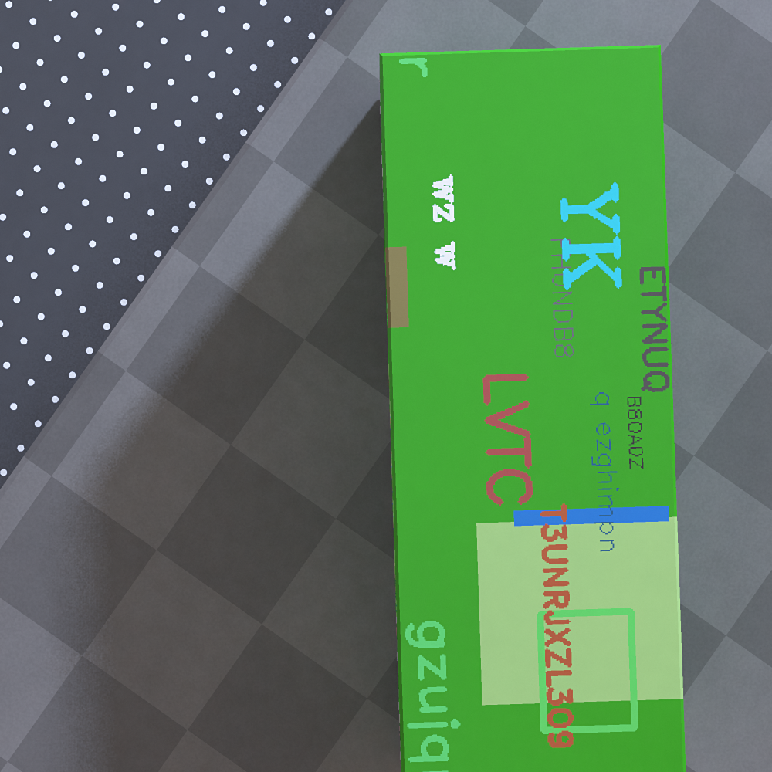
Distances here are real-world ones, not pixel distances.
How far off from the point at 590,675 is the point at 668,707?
2.1cm

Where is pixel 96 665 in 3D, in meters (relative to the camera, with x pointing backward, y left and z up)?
(-0.643, 0.082, -0.079)

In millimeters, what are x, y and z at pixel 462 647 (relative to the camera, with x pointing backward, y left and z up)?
(-573, -19, -66)

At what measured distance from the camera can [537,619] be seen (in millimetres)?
574

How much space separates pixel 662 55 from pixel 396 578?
178 millimetres

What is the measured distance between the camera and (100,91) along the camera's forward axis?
1.266 metres

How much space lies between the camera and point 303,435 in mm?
645

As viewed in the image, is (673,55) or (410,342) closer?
(410,342)

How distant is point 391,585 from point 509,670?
7.8 cm

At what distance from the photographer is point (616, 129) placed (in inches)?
22.73

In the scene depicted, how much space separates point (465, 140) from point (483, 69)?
0.019m

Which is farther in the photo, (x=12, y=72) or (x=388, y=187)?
(x=12, y=72)

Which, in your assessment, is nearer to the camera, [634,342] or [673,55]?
[634,342]

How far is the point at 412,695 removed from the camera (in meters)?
0.573

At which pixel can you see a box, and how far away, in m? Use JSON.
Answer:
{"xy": [531, 411], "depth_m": 0.575}

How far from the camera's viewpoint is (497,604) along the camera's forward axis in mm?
574

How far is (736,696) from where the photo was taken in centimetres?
64.2

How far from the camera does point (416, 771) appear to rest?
57.2 centimetres
